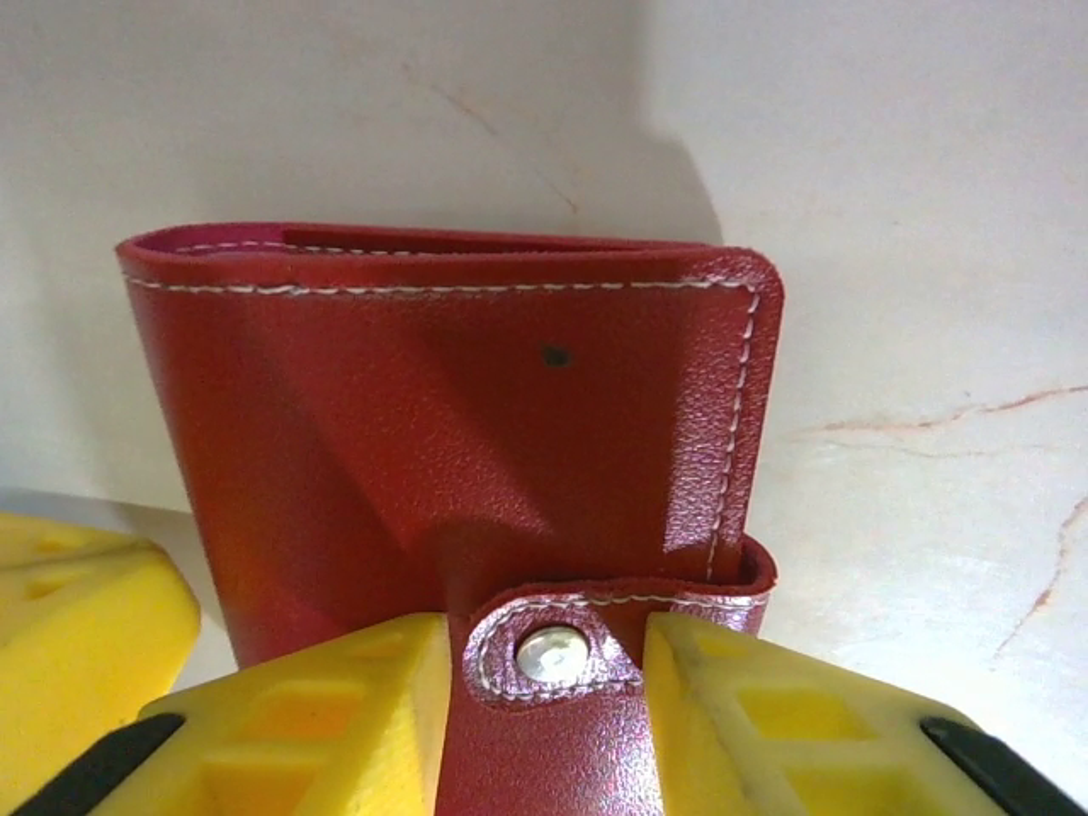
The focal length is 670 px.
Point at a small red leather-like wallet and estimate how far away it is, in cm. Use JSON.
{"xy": [497, 432], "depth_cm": 7.5}
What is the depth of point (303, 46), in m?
0.077
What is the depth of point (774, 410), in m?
0.090
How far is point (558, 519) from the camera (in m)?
0.080
